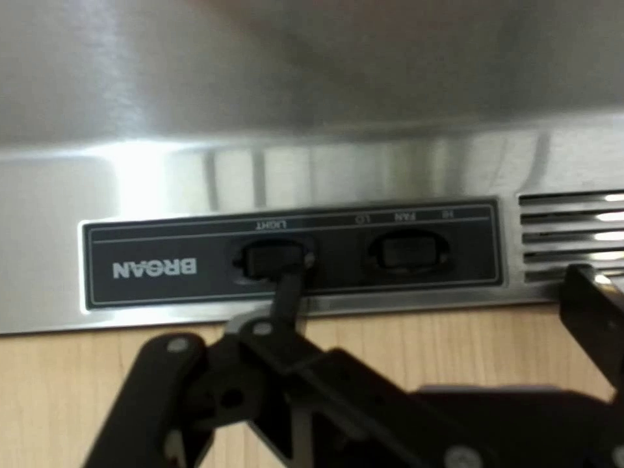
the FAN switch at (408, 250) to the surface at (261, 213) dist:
52 mm
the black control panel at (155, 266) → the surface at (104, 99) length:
57 mm
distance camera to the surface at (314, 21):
121 mm
